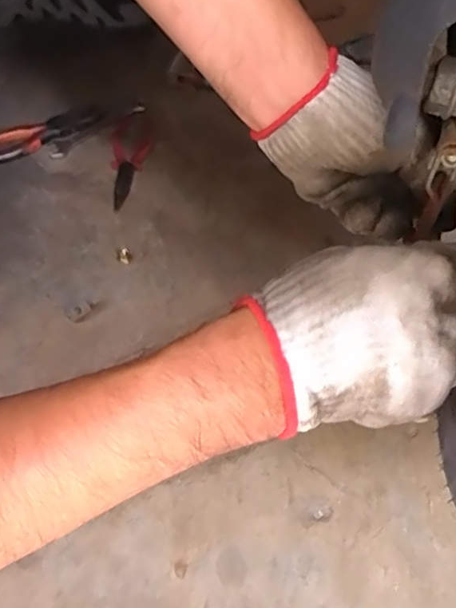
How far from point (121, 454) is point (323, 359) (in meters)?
0.094

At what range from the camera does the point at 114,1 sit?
74.1 centimetres

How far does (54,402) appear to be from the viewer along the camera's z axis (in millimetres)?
220

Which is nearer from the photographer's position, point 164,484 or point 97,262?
point 164,484

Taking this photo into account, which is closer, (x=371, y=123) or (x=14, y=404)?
(x=14, y=404)

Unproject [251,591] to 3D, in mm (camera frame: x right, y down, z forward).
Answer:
(15, 188, 340)

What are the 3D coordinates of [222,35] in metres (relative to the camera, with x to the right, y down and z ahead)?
(-0.004, -0.151, 0.295)

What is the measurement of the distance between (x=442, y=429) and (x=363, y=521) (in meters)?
0.110

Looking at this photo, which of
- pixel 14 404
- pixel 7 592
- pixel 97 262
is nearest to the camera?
pixel 14 404

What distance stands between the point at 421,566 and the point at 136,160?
475 mm

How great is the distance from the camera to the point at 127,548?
352 mm

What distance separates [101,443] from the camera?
0.211 metres

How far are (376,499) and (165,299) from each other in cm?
24.4

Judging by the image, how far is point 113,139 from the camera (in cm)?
62.2

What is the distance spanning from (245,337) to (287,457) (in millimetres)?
196

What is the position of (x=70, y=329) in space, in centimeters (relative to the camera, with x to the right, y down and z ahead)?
(-14.1, 2.4, 46.2)

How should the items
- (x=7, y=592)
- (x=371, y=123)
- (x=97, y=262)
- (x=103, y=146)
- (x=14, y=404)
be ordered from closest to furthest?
(x=14, y=404) → (x=371, y=123) → (x=7, y=592) → (x=97, y=262) → (x=103, y=146)

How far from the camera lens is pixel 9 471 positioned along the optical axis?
0.203m

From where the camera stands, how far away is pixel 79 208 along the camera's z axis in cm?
55.1

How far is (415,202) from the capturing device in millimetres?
332

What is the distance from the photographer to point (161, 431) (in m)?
0.216

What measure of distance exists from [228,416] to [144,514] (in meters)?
0.184

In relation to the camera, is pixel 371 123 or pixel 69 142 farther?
pixel 69 142
